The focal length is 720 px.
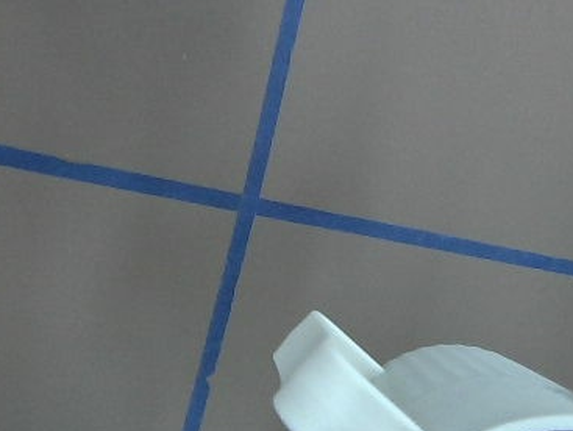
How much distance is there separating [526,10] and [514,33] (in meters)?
0.015

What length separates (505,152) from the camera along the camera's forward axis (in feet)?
1.422

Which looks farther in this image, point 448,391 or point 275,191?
point 275,191

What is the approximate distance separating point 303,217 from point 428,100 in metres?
0.098

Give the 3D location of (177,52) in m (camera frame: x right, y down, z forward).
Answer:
(-0.055, -0.083, 0.366)

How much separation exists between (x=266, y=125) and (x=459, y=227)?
0.452ft

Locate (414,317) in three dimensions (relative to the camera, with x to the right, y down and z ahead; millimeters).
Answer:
(79, 63, 446)

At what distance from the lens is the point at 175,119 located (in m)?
0.375

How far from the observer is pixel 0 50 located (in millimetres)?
345

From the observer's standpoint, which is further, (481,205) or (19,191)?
(481,205)

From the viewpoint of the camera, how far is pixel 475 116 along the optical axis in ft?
1.384

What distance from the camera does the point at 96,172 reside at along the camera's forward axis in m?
0.371

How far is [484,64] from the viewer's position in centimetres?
41.5

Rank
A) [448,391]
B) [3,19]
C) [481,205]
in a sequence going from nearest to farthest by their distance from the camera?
[448,391] < [3,19] < [481,205]

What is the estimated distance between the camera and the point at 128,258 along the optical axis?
1.270 ft

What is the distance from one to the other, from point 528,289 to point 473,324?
4.3 cm

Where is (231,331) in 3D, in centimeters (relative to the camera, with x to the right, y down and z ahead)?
(-3.1, 6.6, 41.5)

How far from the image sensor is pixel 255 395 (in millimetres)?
429

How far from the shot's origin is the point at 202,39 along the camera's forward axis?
1.207 feet

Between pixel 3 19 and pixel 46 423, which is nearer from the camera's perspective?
pixel 3 19

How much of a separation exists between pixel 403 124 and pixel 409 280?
0.314ft

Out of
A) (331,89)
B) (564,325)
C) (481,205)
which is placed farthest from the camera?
(564,325)
